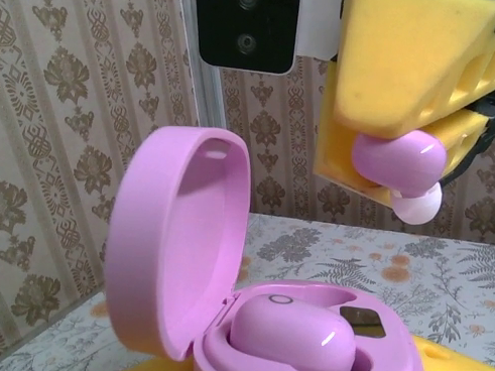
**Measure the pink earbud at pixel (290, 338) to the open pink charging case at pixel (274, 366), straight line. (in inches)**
0.2 inches

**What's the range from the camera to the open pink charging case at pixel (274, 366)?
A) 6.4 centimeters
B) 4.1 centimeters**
A

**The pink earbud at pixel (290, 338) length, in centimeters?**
2.2 centimeters

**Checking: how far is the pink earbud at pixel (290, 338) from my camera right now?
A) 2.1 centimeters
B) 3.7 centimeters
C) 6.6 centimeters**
C

